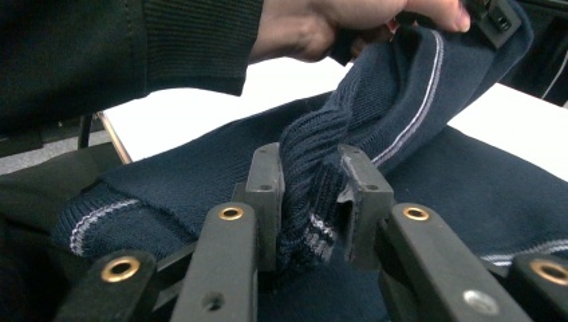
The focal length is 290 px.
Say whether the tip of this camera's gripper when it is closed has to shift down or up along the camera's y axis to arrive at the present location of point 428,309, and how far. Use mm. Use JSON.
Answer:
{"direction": "down", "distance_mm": 21}

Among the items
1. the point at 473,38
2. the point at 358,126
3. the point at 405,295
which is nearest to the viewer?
the point at 405,295

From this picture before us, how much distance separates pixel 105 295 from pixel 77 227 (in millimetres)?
129

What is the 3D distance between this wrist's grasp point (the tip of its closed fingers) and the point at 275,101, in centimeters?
22.3

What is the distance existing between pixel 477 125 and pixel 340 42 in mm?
234

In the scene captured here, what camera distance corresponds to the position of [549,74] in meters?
1.348

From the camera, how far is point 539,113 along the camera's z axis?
38.5 cm

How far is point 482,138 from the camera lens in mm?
316

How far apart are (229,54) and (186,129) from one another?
0.134 metres

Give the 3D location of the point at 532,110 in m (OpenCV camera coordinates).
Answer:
(0.336, -0.067, 0.390)

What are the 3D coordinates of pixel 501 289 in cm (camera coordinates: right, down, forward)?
(3.8, 2.2, 5.1)

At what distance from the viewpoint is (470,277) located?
0.053 m

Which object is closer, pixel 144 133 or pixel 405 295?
pixel 405 295

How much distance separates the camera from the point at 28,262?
19.8cm

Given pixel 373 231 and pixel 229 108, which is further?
pixel 229 108

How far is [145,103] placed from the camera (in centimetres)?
29.6

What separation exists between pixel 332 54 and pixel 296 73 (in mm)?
182

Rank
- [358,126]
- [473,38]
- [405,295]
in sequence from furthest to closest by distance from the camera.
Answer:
[473,38], [358,126], [405,295]

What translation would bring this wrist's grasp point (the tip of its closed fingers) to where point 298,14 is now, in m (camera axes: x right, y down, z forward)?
(-0.001, -0.088, 0.048)

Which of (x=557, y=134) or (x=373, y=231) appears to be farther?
(x=557, y=134)

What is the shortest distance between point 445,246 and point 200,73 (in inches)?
5.18

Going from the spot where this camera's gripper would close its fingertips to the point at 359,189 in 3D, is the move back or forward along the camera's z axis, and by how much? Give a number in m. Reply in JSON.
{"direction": "back", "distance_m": 0.032}

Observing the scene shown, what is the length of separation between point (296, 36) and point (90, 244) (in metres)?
0.158

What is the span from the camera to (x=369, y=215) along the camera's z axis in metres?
0.081

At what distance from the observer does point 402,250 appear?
6.5cm

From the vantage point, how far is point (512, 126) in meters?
0.346

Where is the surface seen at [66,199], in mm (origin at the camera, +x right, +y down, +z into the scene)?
(-192, 34, 255)
